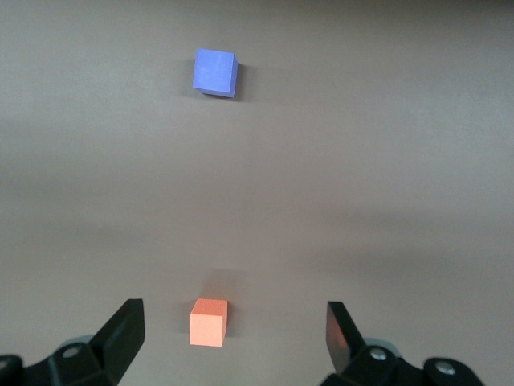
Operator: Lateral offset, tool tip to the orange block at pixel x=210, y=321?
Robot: Estimate: 76 millimeters to the left.
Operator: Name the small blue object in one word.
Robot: Block
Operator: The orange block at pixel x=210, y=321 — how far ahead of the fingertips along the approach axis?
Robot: 384 millimeters from the fingertips.
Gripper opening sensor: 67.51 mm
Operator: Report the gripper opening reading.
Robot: 67.51 mm
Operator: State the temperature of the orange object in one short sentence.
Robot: I can't tell its temperature from a photo.
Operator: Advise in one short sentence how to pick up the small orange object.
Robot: Center the open fingers around two opposite flat sides, then close them gently and lift.
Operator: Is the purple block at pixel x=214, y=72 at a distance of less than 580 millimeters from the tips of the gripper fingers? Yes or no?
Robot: Yes
